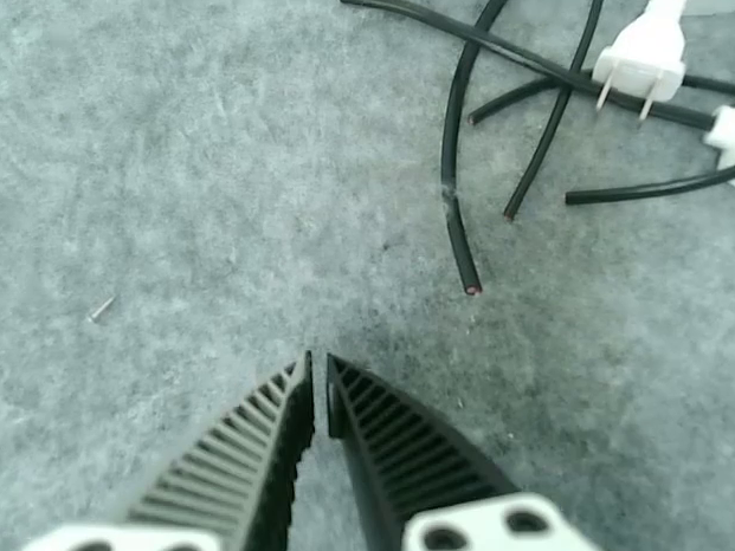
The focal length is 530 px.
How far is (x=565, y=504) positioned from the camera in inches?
5.57

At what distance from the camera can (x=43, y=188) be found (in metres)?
0.173

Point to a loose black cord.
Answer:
[459, 246]

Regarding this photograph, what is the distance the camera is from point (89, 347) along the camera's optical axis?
157mm

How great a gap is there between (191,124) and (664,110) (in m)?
0.153

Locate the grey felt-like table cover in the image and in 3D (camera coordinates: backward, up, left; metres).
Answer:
[171, 168], at (-0.173, 0.034, 0.063)

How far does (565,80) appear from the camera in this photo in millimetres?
172

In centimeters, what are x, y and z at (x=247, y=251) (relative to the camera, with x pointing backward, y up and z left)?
(-16.3, 0.7, 3.7)

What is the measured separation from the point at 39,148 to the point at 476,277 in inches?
5.81

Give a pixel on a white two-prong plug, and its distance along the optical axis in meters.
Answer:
[640,59], 0.154 meters

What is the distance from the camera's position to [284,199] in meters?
0.168

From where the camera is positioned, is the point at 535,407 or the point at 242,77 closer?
the point at 535,407

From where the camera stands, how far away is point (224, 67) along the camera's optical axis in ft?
0.600

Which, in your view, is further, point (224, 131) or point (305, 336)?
point (224, 131)

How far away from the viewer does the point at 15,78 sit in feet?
0.607

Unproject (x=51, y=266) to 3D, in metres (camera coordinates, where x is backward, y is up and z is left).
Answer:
(-0.165, 0.003, 0.097)

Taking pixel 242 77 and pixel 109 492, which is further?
pixel 242 77

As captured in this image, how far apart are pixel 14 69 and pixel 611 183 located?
8.05 inches

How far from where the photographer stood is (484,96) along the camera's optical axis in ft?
0.579
